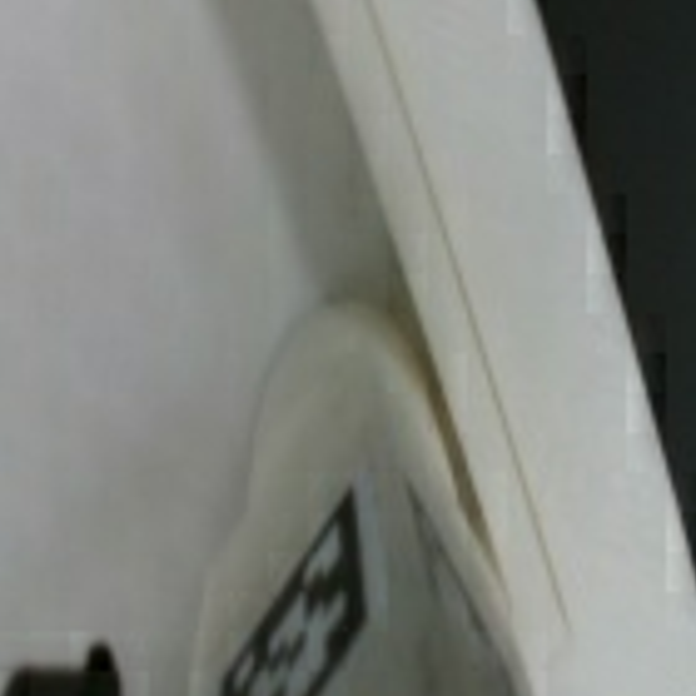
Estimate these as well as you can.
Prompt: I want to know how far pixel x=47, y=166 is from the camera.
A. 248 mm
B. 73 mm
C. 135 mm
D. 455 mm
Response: C. 135 mm

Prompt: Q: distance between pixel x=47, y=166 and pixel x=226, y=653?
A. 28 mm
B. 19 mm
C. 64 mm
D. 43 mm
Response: C. 64 mm

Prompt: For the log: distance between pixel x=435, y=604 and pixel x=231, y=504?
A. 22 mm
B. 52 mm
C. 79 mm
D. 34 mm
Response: C. 79 mm

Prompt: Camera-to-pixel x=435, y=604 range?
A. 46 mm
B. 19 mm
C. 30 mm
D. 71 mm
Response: D. 71 mm

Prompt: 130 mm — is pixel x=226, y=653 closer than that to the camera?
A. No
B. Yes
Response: B. Yes

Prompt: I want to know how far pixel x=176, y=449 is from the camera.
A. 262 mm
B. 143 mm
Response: B. 143 mm

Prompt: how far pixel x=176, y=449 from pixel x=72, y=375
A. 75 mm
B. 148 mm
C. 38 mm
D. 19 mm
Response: D. 19 mm

